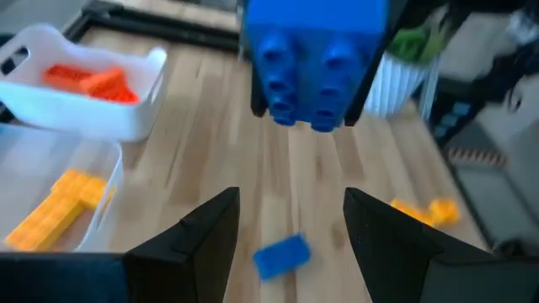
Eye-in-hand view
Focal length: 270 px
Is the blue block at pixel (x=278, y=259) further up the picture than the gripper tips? No.
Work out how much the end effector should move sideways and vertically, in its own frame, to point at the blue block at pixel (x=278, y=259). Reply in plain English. The in-plane displacement from the gripper axis to the blue block at pixel (x=278, y=259) amounts to 0.3 centimetres left and 16.8 centimetres down.
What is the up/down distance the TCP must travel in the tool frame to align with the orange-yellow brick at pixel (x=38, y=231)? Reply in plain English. Seen from the wrist camera, the orange-yellow brick at pixel (x=38, y=231) sits off the gripper axis vertically, at 11.5 centimetres down.
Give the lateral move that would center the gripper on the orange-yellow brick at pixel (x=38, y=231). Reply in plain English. The left-right offset of the orange-yellow brick at pixel (x=38, y=231) with respect to the end effector is 25.0 centimetres left.
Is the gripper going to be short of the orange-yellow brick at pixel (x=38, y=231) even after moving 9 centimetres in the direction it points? Yes
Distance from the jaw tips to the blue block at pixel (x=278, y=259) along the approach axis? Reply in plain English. Along where the gripper points, the separation between its tips and the blue block at pixel (x=278, y=259) is 16.0 centimetres.
